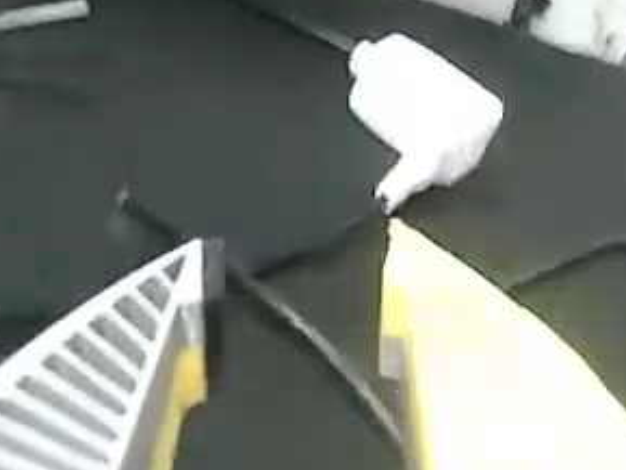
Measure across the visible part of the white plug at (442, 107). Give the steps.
Real size ≈ 4.3 cm
Edge pixels: (370, 128), (492, 93)
Size in the image = √((492 − 370)² + (128 − 93)²) = 127 px
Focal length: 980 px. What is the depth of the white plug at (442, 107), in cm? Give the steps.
Distance from the camera = focal length × real size ÷ size in the image = 980 × 4.3 ÷ 127 = 33.2 cm
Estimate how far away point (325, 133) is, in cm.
32.8
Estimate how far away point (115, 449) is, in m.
0.09
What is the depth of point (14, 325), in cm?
22.7
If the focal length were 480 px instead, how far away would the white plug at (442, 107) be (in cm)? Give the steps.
Distance from the camera = focal length × real size ÷ size in the image = 480 × 4.3 ÷ 127 = 16.3 cm
